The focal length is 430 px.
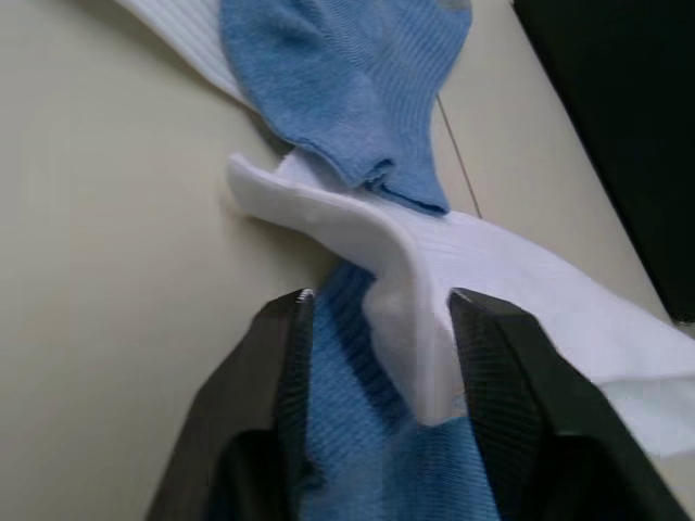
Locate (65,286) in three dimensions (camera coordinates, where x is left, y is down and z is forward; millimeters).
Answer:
(56, 5, 83)

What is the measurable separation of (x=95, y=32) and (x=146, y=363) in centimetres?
8.4

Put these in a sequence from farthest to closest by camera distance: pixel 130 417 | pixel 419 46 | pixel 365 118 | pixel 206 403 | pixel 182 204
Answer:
1. pixel 419 46
2. pixel 365 118
3. pixel 182 204
4. pixel 130 417
5. pixel 206 403

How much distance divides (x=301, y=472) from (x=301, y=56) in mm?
117

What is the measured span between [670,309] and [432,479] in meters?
0.264

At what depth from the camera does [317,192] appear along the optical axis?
101 mm

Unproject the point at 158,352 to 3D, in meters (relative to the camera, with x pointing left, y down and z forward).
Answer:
(0.039, 0.020, 0.088)

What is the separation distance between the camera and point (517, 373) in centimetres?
6.4

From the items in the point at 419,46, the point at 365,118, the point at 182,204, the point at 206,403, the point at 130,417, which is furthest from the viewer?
the point at 419,46

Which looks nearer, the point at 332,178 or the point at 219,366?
the point at 219,366

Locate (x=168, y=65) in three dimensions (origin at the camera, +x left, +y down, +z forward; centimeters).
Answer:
(4.9, -5.2, 11.4)

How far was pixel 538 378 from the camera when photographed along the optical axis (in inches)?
2.47

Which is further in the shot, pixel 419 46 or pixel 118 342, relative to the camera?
pixel 419 46

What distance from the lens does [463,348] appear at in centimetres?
8.6

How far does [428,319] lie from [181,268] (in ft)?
0.187

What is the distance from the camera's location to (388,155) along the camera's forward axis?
0.434ft

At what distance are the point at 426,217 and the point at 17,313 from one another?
112mm

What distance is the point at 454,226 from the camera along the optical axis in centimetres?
15.1

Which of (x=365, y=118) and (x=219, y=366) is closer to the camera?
(x=219, y=366)

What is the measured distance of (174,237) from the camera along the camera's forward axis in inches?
3.92

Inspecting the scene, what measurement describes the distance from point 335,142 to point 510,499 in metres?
0.098

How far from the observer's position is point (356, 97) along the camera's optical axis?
140 millimetres

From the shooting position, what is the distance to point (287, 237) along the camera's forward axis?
0.115 metres
